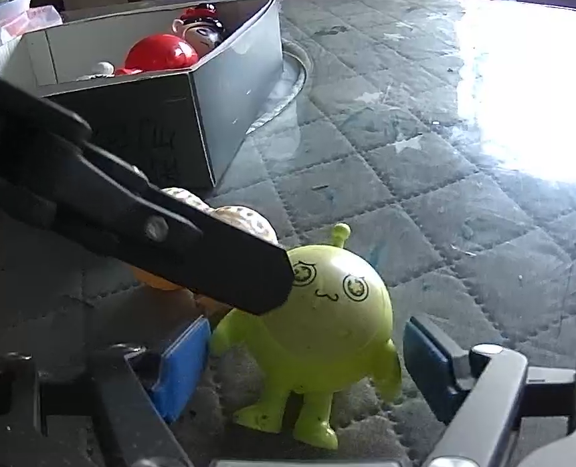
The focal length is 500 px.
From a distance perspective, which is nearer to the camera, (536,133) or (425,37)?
(536,133)

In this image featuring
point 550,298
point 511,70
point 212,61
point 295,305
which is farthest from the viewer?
point 511,70

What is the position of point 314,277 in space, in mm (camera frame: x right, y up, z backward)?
(7, -12, -136)

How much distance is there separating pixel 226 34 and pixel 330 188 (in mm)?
188

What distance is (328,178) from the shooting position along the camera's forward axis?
27.7 cm

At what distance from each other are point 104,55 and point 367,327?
0.41 m

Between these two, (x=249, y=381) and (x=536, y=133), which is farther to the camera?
(x=536, y=133)

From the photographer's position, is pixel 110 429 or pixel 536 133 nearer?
pixel 110 429

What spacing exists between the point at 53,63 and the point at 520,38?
468mm

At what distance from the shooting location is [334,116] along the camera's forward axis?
0.33 meters

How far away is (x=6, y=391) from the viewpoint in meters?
0.07

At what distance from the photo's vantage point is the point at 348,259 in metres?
0.14

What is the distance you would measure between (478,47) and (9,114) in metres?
0.43

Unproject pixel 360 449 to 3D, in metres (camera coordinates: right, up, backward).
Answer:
(0.023, -0.070, -0.150)

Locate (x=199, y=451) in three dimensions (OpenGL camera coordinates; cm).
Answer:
(-3.1, -7.6, -16.0)

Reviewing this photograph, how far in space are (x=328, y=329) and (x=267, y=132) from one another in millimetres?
217

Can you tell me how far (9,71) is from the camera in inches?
16.59

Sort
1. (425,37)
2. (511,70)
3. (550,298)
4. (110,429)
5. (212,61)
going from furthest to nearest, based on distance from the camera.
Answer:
(425,37) > (511,70) > (212,61) > (550,298) > (110,429)

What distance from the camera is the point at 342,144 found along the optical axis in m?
0.30

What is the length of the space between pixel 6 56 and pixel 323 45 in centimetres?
31.5

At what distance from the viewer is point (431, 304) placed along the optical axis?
19.8 centimetres

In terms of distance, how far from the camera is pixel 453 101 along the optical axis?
1.084 ft

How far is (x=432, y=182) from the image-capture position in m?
0.26
